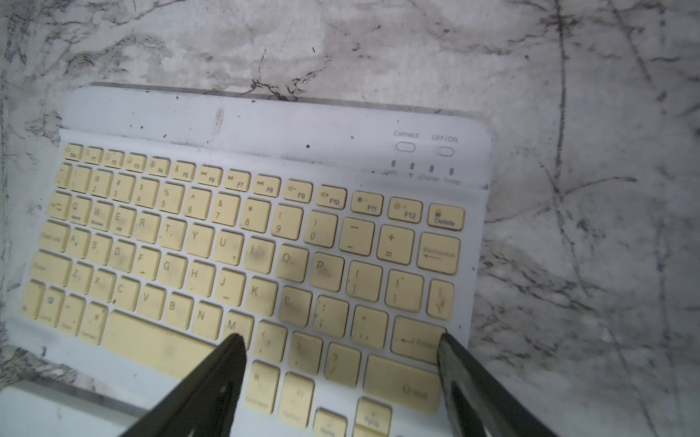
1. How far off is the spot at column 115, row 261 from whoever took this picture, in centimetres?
13.4 centimetres.
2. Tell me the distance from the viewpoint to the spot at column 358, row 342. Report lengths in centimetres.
10.4 centimetres.
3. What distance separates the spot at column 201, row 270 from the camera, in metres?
0.122 metres.
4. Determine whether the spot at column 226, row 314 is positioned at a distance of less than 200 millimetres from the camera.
Yes.
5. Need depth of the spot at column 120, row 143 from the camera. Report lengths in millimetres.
146 millimetres.
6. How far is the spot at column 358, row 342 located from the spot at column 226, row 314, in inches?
2.5 inches.
